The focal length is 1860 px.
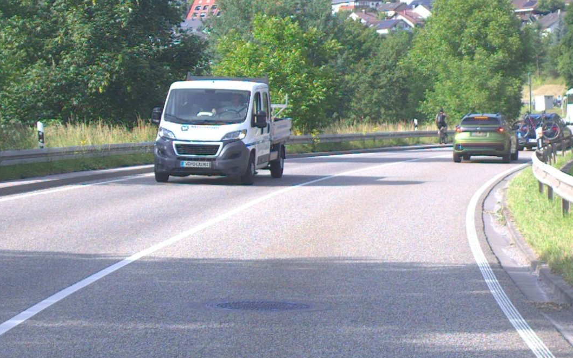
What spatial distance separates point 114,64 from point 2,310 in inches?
1568

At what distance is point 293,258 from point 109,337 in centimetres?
716

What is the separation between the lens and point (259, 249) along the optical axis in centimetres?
2105

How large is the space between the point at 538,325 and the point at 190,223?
12.3 m

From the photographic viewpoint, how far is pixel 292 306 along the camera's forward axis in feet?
48.9

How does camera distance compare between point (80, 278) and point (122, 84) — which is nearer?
point (80, 278)

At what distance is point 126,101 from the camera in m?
54.5

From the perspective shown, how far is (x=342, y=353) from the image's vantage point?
12.1 metres

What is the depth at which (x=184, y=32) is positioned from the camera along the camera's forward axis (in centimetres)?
5873

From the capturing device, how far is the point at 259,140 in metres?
39.0

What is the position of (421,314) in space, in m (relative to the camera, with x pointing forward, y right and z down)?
(14.56, 1.06, 1.05)

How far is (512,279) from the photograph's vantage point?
17787 millimetres

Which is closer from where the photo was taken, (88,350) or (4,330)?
(88,350)

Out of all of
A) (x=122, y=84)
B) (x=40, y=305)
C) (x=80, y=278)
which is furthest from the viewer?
(x=122, y=84)

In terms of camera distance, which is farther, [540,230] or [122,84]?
[122,84]

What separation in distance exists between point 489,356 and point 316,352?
1124 mm

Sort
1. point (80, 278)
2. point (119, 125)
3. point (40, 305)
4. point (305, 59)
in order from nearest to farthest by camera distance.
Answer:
point (40, 305), point (80, 278), point (119, 125), point (305, 59)

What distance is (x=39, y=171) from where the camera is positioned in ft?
129

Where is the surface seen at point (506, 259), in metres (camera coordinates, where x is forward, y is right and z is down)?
(20.13, 2.38, 0.87)

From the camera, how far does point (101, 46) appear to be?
53.8 m

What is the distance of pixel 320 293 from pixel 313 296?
0.34 m

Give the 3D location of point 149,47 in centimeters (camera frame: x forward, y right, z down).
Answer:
(5424, -400, -381)

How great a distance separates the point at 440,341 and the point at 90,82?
137 ft
